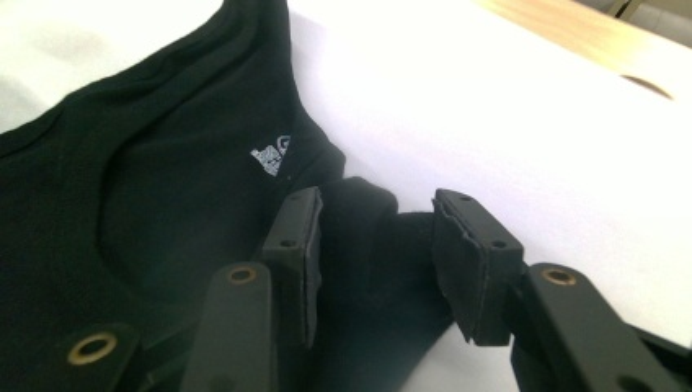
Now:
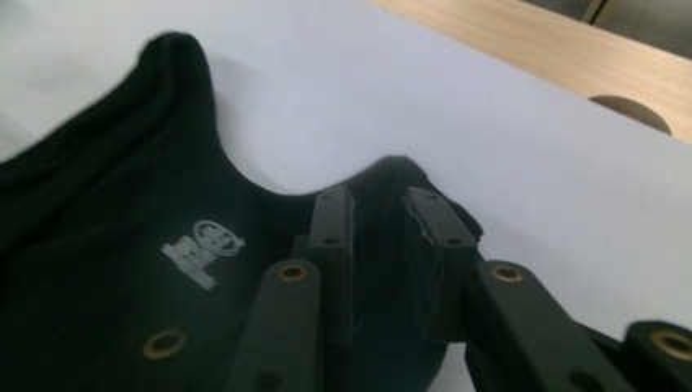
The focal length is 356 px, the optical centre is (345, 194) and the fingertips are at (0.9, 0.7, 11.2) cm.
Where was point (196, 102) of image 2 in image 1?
[274, 43]
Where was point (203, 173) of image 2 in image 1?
[278, 100]
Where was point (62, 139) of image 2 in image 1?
[158, 62]
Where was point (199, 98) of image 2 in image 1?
[277, 40]
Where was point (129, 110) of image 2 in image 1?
[214, 44]
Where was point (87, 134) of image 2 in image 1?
[179, 60]
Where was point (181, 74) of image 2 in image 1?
[262, 18]
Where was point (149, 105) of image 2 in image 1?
[231, 42]
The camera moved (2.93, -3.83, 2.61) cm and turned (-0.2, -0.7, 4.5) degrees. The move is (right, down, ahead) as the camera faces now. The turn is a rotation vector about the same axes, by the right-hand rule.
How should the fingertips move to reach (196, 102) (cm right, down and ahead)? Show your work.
Same point in image 1: (274, 43)
Lens distortion: small
Without the rotation = (274, 43) rotated by (0.2, 0.7, -4.5) degrees = (267, 48)
Disparity in x = 267 - 196 = 71 px
Pixels from centre = 267 - 345 = -78 px
Depth = (focal length * move right - pixels from centre * move ahead) / disparity = (356 * 2.93 - (-78) * 2.61) / 71 = (1043.08 - (-203.58)) / 71 = 1246.66 / 71 = 17.6 cm
Right of the camera = (x - centre x) * depth / focal length = (196 - 345) * 17.6 / 356 = -7.4 cm
Down from the camera = (y - centre y) * depth / focal length = (102 - 194) * 17.6 / 356 = -4.5 cm
Offset = (right, down, depth) - fingertips = (-7.4, -4.5, 17.6) - (0.9, 0.7, 11.2) = (-8.3, -5.2, 6.4) cm
Would closing now pinch that exact spot? no
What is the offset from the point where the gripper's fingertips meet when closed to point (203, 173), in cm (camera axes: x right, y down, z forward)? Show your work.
Same point in image 1: (278, 100)
Lens distortion: small
Without the rotation = (278, 100) rotated by (0.2, 0.7, -4.5) degrees = (275, 104)
Disparity in x = 275 - 203 = 72 px
Pixels from centre = 275 - 345 = -70 px
Depth = (focal length * move right - pixels from centre * move ahead) / disparity = (356 * 2.93 - (-70) * 2.61) / 72 = (1043.08 - (-182.7)) / 72 = 1225.78 / 72 = 17.0 cm
Right of the camera = (x - centre x) * depth / focal length = (203 - 345) * 17.0 / 356 = -6.8 cm
Down from the camera = (y - centre y) * depth / focal length = (173 - 194) * 17.0 / 356 = -1.0 cm
Offset = (right, down, depth) - fingertips = (-6.8, -1.0, 17.0) - (0.9, 0.7, 11.2) = (-7.7, -1.7, 5.8) cm
Would closing now pinch that exact spot? no
